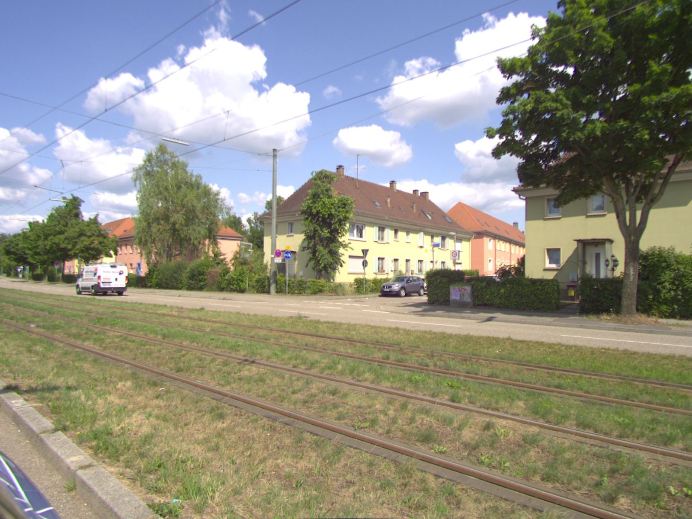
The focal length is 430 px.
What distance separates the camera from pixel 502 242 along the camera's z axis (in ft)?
218

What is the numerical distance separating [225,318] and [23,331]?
522 cm

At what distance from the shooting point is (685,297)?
15.8 m

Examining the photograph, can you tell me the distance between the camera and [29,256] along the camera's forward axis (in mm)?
76356

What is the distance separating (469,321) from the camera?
13.5 meters

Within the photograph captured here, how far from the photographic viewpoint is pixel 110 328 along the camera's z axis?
11.2 metres

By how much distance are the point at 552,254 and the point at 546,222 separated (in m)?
1.82

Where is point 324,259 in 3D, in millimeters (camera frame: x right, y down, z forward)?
(-1576, -11, 31566)

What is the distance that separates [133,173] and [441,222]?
3531 cm

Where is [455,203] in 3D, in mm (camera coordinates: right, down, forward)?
(15889, -7922, 62327)

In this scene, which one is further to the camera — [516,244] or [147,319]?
[516,244]

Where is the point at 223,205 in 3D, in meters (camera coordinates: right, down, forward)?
(-14.09, -6.04, 49.84)

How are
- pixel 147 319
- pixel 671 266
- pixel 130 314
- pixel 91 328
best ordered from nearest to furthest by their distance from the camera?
pixel 91 328
pixel 147 319
pixel 130 314
pixel 671 266

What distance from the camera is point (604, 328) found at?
12504 millimetres

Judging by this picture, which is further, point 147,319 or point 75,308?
point 75,308

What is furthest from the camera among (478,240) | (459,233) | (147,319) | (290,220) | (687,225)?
(478,240)

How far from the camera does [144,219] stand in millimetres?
46263

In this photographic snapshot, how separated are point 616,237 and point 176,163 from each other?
42940 mm

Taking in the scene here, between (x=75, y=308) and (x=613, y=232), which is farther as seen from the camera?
(x=613, y=232)

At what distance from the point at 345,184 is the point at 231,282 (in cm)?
1333

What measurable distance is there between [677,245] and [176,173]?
43.3m

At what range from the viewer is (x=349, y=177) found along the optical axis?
138ft

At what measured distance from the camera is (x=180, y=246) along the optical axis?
46274 millimetres
